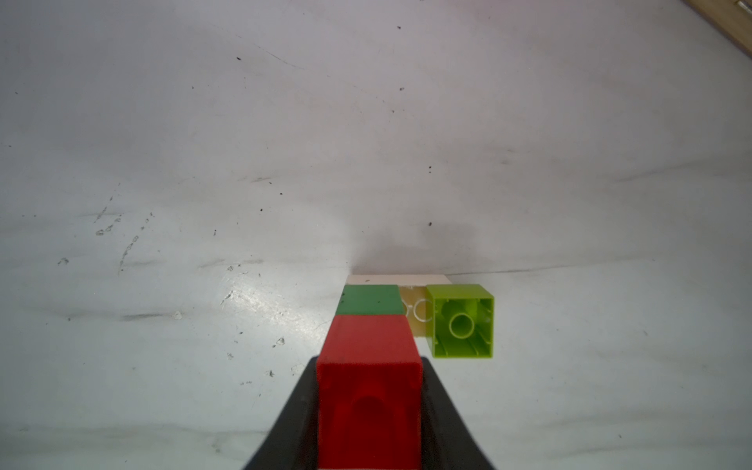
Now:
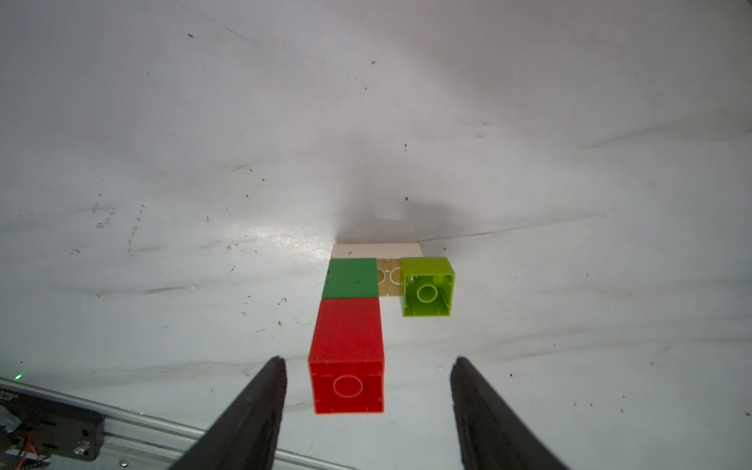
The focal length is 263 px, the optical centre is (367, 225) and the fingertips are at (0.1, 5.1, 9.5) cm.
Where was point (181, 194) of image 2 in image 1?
[193, 203]
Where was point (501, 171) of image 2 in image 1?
[530, 200]
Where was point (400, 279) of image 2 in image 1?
[426, 314]
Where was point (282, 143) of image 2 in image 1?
[304, 158]
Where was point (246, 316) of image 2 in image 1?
[233, 360]
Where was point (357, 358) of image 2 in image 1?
[385, 359]
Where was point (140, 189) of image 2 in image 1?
[151, 196]
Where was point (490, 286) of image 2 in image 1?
[529, 341]
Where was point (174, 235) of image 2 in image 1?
[174, 250]
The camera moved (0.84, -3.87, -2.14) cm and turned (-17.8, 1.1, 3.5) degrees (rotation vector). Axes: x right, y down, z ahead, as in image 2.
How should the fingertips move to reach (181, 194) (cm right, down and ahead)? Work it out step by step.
Match in image 1: (193, 203)
Lens distortion: small
With the camera's turn undone = (193, 203) rotated by (17.8, -1.1, -3.5) degrees = (169, 127)
Shift in y = 127 − 194 = -67 px
Pixels from centre = 127 − 225 = -98 px
Depth = (focal length × move down − pixels from centre × move ahead) ÷ shift = (263 × (-3.87) − (-98) × (-2.14)) ÷ (-67) = (-1017.81 − 209.72) ÷ (-67) = -1227.53 ÷ (-67) = 18.3 cm
Right of the camera = (x − centre x) × depth ÷ focal length = (181 − 367) × 18.3 ÷ 263 = -12.9 cm
Down from the camera = (y − centre y) × depth ÷ focal length = (194 − 225) × 18.3 ÷ 263 = -2.2 cm
Offset = (right, down, depth) − fingertips = (-12.9, -2.2, 18.3) − (0.1, 5.1, 9.5) = (-13.0, -7.3, 8.8) cm
Would the fingertips close on that exact spot? no
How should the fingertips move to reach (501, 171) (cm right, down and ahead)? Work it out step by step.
Match in image 1: (530, 200)
Lens distortion: small
With the camera's turn undone = (530, 200) rotated by (17.8, -1.1, -3.5) degrees = (533, 102)
Shift in y = 102 − 171 = -69 px
Pixels from centre = 102 − 225 = -123 px
Depth = (focal length × move down − pixels from centre × move ahead) ÷ shift = (263 × (-3.87) − (-123) × (-2.14)) ÷ (-69) = (-1017.81 − 263.22) ÷ (-69) = -1281.03 ÷ (-69) = 18.6 cm
Right of the camera ≈ 9.5 cm
Down from the camera ≈ -3.6 cm
Offset = (right, down, depth) − fingertips = (9.5, -3.6, 18.6) − (0.1, 5.1, 9.5) = (9.4, -8.7, 9.1) cm
Would the fingertips close on that exact spot? no
